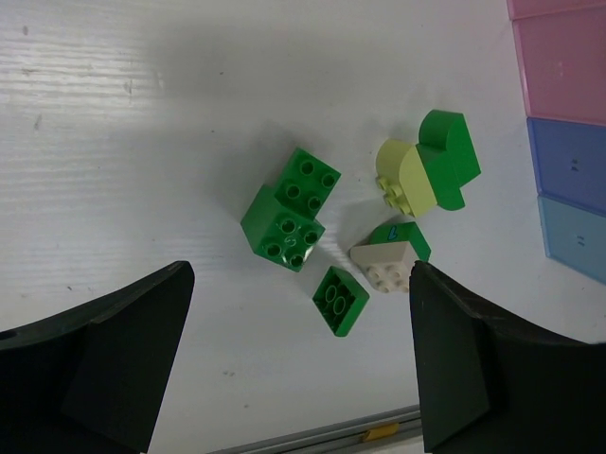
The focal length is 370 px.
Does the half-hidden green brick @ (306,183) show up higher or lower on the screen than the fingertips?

The half-hidden green brick @ (306,183) is higher in the picture.

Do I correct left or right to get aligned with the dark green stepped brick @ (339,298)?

Right, I think.

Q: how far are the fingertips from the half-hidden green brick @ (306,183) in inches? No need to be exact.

3 inches away.

